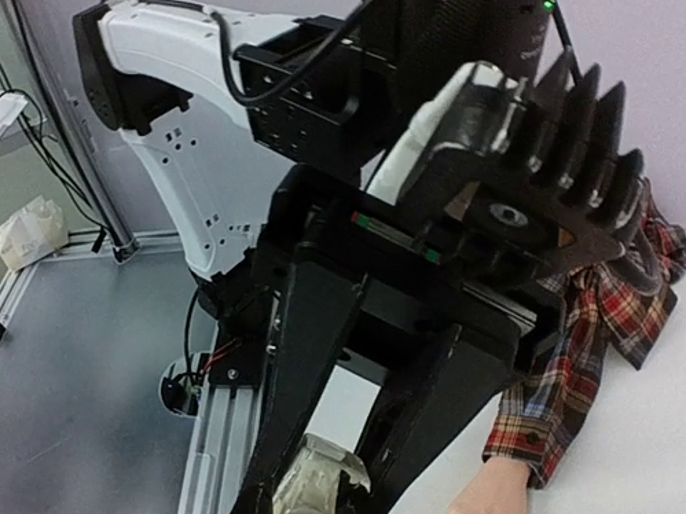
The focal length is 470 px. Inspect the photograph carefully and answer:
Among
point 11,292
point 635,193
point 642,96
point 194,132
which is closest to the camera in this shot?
point 635,193

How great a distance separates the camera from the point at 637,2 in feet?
1.541

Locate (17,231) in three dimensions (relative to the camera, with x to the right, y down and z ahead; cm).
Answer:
(-63.0, -5.2, 76.8)

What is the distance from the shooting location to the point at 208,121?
1.470 feet

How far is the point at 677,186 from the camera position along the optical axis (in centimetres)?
67.2

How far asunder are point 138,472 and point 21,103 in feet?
1.580

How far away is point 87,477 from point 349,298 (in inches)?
22.45

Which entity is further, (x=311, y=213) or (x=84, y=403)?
(x=84, y=403)

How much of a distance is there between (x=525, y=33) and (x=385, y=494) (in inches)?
5.90

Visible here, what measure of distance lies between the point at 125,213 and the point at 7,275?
0.324 metres

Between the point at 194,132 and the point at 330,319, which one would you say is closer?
the point at 330,319

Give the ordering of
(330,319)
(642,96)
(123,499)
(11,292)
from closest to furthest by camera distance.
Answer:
(330,319) → (123,499) → (642,96) → (11,292)

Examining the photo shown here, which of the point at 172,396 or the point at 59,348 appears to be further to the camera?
the point at 59,348

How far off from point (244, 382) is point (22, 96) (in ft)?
1.520

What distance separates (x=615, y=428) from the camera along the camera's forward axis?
49.9cm

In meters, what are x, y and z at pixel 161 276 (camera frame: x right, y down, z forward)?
(-0.298, 0.033, 0.741)

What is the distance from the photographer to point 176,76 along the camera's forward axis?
0.925 ft

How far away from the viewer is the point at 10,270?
2.595 ft

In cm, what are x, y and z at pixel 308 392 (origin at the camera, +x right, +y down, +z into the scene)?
(-0.9, 3.5, 11.8)

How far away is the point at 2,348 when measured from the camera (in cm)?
66.0

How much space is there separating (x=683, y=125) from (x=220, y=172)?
68.0 centimetres

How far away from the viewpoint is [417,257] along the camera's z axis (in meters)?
0.136

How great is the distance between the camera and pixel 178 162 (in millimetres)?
425
